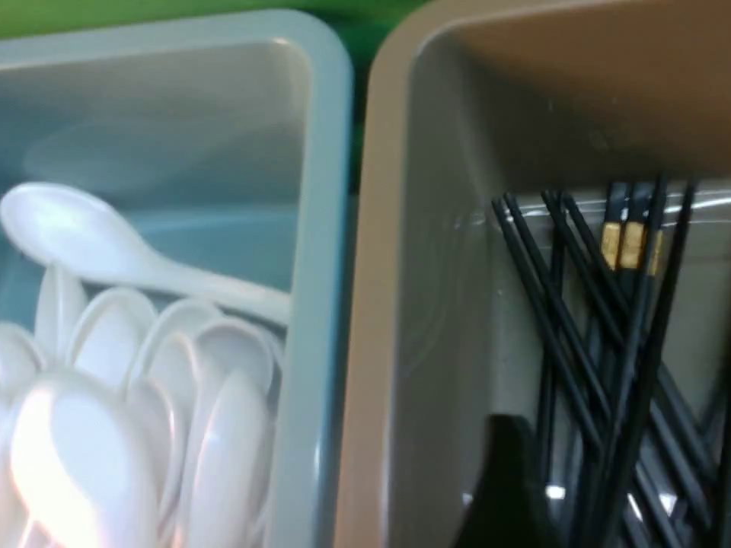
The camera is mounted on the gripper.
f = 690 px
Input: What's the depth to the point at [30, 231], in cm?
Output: 30.9 cm
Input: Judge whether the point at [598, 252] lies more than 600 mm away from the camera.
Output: no
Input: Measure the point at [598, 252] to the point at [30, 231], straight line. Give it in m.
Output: 0.237 m
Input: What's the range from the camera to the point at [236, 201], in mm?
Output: 325 mm
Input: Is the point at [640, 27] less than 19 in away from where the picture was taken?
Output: yes
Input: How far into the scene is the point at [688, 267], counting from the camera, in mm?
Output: 258 mm
